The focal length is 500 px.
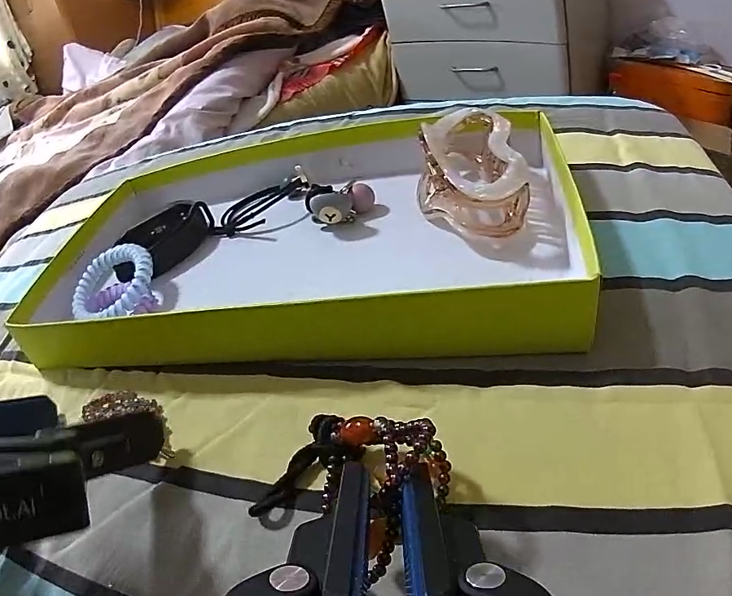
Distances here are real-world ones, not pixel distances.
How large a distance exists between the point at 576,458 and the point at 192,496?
0.419 ft

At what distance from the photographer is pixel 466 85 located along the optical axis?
97.3cm

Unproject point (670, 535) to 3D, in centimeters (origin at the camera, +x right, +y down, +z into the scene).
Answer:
(8.5, 6.3, 10.9)

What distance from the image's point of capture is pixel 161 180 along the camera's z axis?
12.67 inches

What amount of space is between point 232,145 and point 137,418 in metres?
0.307

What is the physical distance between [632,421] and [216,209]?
0.887ft

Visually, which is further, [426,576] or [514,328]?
[514,328]

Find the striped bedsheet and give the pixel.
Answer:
(668,443)

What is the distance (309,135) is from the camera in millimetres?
290

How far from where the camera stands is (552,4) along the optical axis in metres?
0.752

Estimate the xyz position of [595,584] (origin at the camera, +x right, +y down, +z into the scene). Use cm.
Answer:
(6.0, 7.3, 10.6)

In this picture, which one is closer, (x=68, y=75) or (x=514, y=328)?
(x=514, y=328)

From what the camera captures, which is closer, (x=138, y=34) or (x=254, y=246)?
(x=254, y=246)

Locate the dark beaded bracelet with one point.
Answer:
[407, 449]

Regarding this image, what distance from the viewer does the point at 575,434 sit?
0.142 m

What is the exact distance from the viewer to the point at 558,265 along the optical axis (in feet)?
0.663

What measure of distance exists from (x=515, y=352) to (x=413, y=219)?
0.335 feet

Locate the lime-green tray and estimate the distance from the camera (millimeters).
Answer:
[301,337], 180 millimeters

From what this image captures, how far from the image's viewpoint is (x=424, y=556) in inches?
3.16

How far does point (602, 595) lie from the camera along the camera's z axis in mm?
103
